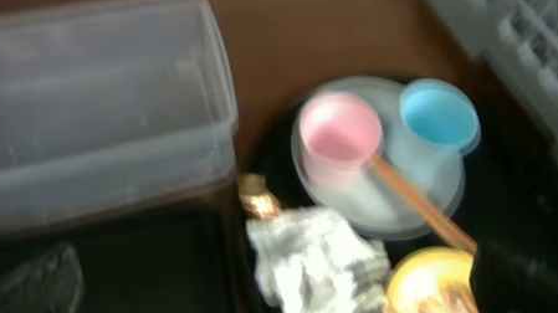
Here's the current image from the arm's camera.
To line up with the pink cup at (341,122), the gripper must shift right.
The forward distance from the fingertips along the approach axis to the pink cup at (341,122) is 0.293 m.
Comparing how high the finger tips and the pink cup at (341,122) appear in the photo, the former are lower.
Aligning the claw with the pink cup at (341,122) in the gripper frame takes 0.062 m right and 0.107 m down.
